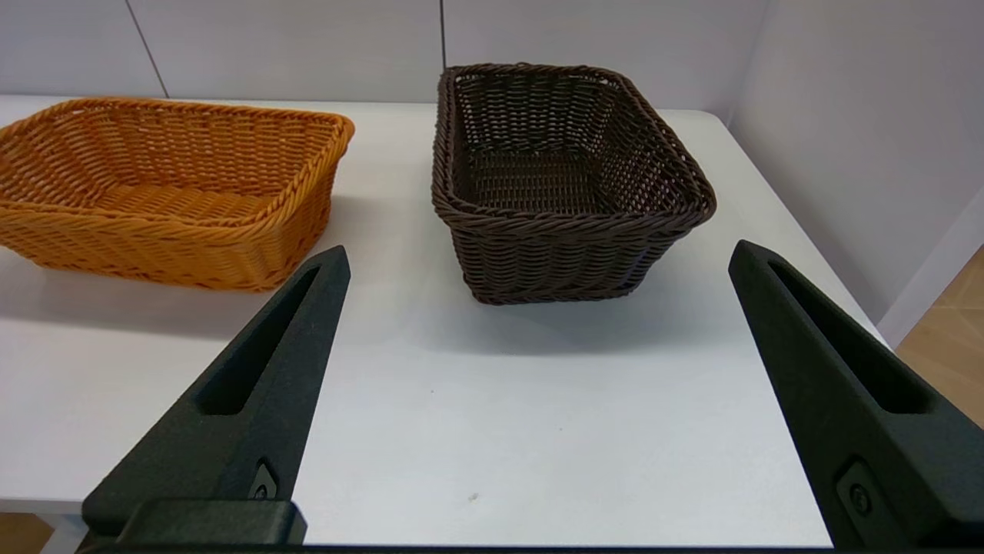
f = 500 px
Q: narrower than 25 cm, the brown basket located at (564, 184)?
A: yes
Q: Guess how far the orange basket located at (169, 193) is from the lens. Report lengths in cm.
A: approximately 50.4 cm
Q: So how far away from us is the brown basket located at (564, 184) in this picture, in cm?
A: approximately 52.9 cm
